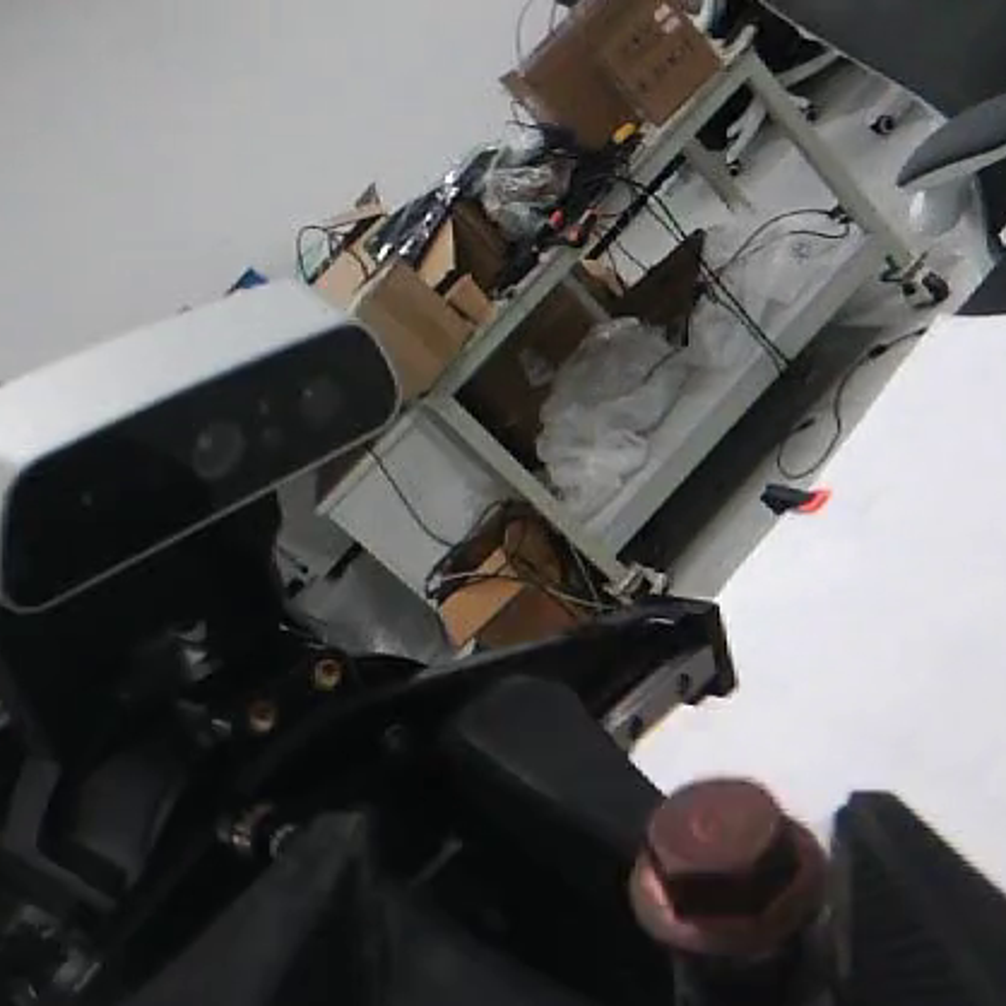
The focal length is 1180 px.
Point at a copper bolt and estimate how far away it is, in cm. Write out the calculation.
Location: (730, 872)
Edge pixels: (728, 780), (728, 954)
Size in pixels = 954 - 780 = 174 px
Physical size ≈ 1.7 cm
Distance = focal length · physical size / size in pixels = 1180 · 1.7 / 174 = 11.5 cm
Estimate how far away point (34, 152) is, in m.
2.959
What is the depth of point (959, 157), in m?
1.127
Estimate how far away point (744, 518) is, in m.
2.213
